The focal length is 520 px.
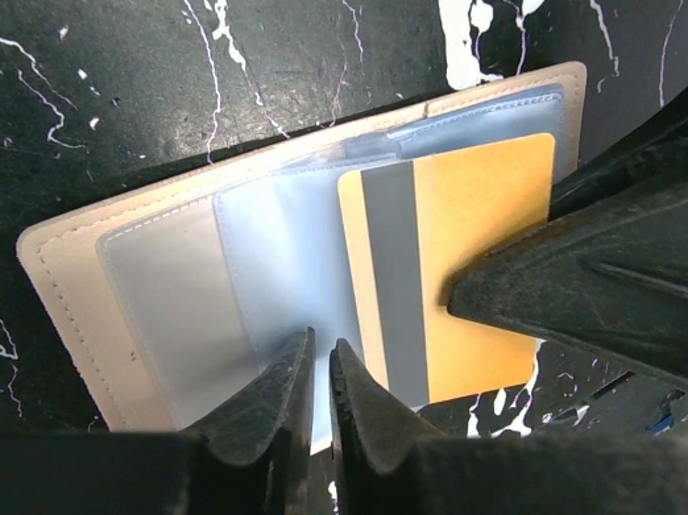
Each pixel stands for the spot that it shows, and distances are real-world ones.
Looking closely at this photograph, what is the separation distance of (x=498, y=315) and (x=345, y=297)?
42 millimetres

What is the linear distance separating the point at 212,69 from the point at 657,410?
323 millimetres

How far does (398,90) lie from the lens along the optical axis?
136 mm

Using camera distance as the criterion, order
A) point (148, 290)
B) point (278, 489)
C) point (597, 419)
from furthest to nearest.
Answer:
point (597, 419) > point (148, 290) > point (278, 489)

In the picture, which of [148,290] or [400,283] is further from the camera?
[400,283]

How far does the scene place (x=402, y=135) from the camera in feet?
0.449

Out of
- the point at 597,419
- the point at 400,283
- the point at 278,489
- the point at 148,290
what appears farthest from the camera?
the point at 597,419

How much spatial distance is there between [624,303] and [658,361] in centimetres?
1.7

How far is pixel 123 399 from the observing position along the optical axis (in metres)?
0.124

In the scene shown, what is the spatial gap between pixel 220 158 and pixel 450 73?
6.7 cm

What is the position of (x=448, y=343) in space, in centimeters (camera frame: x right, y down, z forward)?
(3.2, 2.6, 15.6)

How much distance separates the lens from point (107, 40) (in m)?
0.099

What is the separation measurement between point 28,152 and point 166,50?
34 millimetres

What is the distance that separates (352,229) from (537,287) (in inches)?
1.97

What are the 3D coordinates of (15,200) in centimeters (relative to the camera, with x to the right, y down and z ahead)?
(-6.6, -1.1, 10.1)

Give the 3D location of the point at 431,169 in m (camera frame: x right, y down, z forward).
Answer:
(0.021, -0.022, 0.129)

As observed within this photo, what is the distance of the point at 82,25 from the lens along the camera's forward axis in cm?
9.7

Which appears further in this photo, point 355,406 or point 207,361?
point 207,361

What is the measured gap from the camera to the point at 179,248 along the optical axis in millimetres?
116

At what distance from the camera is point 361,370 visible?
0.371ft

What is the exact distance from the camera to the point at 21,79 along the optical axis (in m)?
0.095

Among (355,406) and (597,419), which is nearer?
(355,406)

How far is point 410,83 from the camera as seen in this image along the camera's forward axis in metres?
0.137
